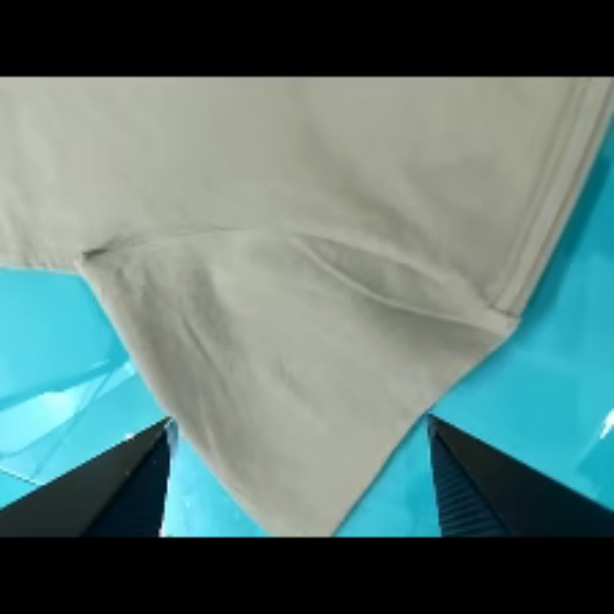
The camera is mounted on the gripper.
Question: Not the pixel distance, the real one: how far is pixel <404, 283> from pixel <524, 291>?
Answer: Approximately 0.044 m.

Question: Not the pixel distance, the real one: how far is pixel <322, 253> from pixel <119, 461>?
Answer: Approximately 0.148 m.

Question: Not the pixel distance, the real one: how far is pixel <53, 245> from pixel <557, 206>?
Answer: Approximately 0.257 m.

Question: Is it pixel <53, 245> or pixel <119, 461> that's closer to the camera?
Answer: Pixel <119, 461>.

